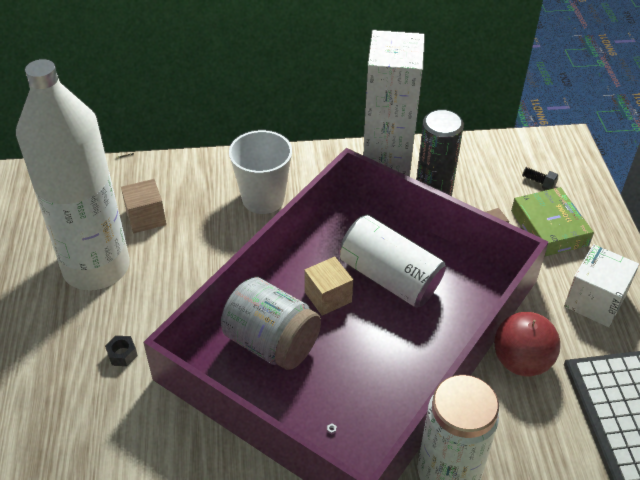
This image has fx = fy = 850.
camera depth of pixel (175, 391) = 97.5 cm
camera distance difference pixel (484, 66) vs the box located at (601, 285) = 57.1 cm
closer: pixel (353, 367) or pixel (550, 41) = Pixel (353, 367)
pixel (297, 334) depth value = 95.5 cm
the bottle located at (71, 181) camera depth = 95.1 cm
